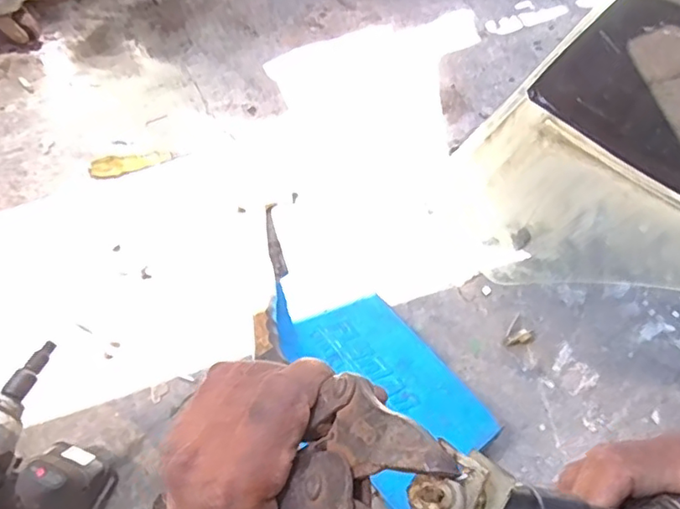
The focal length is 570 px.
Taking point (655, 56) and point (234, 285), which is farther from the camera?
point (655, 56)

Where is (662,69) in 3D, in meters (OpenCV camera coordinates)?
(0.556, -0.318, 0.983)

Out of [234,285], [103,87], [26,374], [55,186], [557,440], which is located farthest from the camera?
[103,87]

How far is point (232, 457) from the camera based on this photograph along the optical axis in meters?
0.216

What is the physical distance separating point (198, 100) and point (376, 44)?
326mm

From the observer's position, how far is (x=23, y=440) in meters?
0.662

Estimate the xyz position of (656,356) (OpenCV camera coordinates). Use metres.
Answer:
(0.398, 0.128, 0.717)

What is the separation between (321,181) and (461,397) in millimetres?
372

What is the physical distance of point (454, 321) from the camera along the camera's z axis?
73.5 centimetres

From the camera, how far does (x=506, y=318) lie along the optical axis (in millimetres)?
733

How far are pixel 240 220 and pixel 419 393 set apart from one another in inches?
13.57

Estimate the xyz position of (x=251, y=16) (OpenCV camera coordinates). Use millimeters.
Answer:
(-162, -438, 1048)

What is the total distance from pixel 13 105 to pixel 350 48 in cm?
56.4

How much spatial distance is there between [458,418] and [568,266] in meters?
0.215

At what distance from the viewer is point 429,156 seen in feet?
2.864

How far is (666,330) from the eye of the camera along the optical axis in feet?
2.411

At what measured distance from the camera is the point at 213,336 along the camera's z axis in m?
0.727

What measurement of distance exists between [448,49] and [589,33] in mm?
612

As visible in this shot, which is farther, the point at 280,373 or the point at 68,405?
the point at 68,405

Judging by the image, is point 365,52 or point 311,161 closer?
point 311,161

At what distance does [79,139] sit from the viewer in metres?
0.889

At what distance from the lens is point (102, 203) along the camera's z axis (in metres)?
0.811

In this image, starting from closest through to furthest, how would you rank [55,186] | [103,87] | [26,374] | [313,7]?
1. [26,374]
2. [55,186]
3. [103,87]
4. [313,7]
